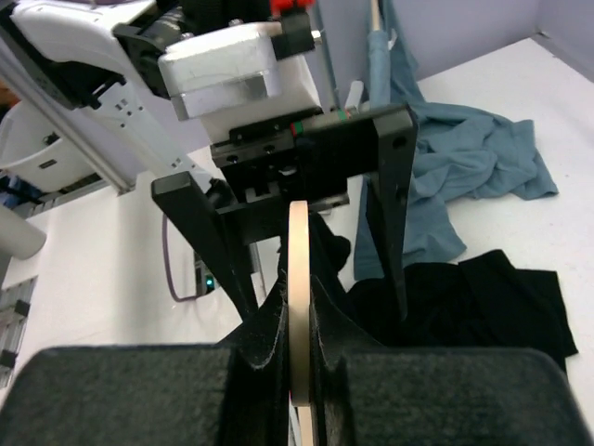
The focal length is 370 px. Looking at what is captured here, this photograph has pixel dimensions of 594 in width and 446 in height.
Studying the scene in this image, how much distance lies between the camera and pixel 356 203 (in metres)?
0.675

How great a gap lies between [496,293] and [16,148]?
3.796ft

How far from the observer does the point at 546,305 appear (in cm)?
47.5

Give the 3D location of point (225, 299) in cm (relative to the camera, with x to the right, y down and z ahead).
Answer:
(-13.5, 12.2, 63.1)

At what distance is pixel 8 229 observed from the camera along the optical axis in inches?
31.71

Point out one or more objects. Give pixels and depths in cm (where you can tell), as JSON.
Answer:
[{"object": "hanger", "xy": [297, 269]}, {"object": "table", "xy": [520, 223], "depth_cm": 56.5}]

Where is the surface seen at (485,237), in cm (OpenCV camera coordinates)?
(28.5, 1.3, 56.9)

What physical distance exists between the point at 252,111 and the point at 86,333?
68.0 cm

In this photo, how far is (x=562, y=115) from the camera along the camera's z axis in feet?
2.161

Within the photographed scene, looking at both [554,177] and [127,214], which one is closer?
[554,177]

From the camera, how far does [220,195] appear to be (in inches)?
23.40

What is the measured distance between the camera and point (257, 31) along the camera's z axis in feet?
0.410

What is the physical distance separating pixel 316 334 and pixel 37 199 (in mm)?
1183

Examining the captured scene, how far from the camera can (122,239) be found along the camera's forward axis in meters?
0.795

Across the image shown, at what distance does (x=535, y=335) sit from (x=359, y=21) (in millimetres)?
657

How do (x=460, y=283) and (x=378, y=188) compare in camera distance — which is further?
(x=460, y=283)

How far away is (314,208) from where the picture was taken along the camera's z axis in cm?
22.7

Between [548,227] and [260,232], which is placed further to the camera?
[548,227]
